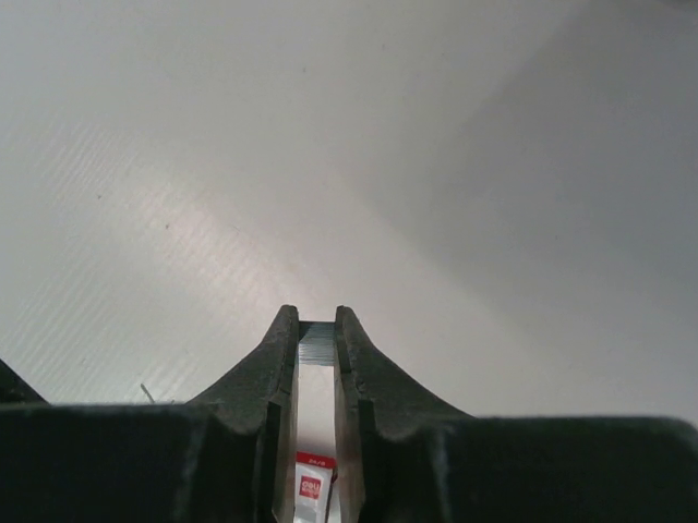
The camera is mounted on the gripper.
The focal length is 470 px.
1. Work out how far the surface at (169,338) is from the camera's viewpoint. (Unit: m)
0.23 m.
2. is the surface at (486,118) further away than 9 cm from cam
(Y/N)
Y.
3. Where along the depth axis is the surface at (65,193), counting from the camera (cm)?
22 cm.
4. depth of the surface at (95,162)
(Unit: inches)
8 in.
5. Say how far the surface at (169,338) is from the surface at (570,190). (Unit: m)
0.19 m.
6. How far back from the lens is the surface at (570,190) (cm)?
19 cm.
